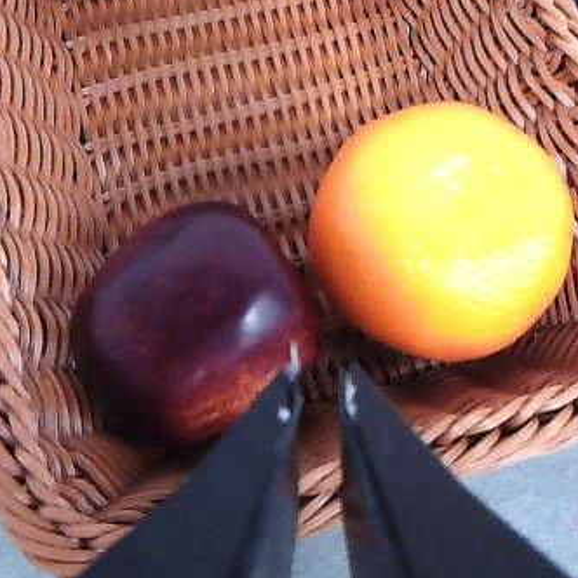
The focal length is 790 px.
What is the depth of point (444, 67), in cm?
29.5
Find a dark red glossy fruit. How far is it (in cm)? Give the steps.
Pixel: (190, 317)
Edge pixels: (94, 399), (278, 253)
Size in pixels = sqrt((278 - 94)^2 + (399 - 253)^2) = 235 px
True size: about 6.2 cm
Depth = focal length * true size / size in pixels = 790 * 6.2 / 235 = 20.8 cm
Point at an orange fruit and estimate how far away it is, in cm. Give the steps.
Pixel: (441, 211)
Edge pixels: (334, 158), (550, 302)
Size in pixels = sqrt((550 - 334)^2 + (302 - 158)^2) = 260 px
True size: about 7.3 cm
Depth = focal length * true size / size in pixels = 790 * 7.3 / 260 = 22.2 cm
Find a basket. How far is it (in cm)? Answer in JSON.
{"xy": [213, 77], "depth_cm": 30.0}
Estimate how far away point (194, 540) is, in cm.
7.9
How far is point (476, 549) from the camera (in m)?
0.077
